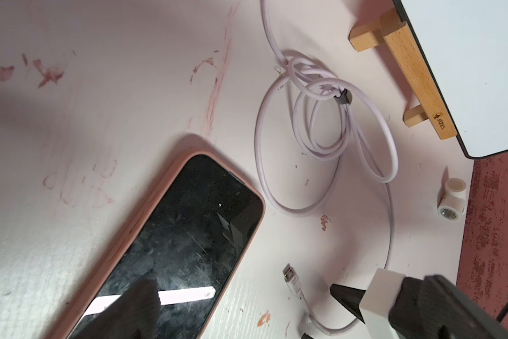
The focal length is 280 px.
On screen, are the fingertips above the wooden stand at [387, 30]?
No.

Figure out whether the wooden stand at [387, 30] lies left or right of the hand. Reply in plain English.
Right, judging by the image.

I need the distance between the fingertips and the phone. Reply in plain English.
roughly 9.0 cm

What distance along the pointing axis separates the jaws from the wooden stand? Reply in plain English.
Still 18.5 cm.

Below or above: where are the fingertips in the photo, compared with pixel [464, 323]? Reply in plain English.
The fingertips appear above pixel [464, 323] in the photo.

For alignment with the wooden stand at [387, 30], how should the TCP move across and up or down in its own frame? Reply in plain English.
It's 8.3 cm right and 5.4 cm up in the gripper's frame.

